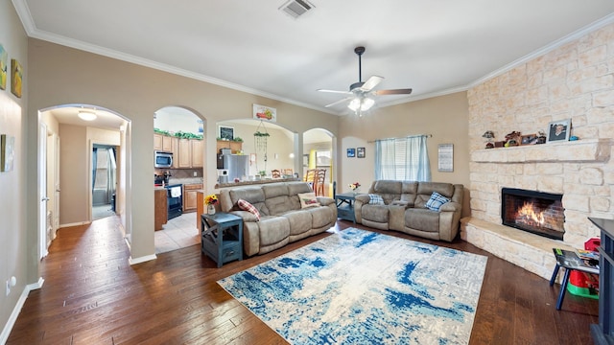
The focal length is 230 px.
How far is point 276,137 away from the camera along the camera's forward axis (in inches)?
377

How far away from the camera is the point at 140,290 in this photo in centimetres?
253

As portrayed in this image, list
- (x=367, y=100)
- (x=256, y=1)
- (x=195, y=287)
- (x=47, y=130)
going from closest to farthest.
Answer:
(x=256, y=1) < (x=195, y=287) < (x=367, y=100) < (x=47, y=130)

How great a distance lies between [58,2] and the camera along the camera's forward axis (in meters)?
2.13

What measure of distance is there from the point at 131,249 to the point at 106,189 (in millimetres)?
6998

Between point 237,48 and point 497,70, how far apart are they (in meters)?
4.12

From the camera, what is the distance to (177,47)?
9.68 ft

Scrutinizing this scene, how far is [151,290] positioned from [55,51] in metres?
3.02

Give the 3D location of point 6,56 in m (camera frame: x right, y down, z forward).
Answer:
(-2.49, -0.97, 1.89)

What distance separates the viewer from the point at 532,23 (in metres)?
2.50

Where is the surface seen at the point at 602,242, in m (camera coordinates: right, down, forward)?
(2.23, 0.53, 1.72)

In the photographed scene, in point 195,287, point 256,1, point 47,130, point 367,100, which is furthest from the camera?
point 47,130

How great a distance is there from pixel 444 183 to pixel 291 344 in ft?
14.0

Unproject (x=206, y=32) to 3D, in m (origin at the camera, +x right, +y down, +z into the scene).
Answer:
(-1.15, -1.62, 2.63)

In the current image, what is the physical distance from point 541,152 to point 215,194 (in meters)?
4.92

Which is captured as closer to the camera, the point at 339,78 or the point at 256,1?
the point at 256,1

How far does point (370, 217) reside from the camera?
4.80 meters

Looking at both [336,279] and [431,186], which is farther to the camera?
[431,186]

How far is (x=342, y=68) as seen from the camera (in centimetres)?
361

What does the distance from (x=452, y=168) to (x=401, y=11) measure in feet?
11.8

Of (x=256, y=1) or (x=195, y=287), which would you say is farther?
(x=195, y=287)

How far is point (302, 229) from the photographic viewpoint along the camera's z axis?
4.03m

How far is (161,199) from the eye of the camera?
16.2 ft
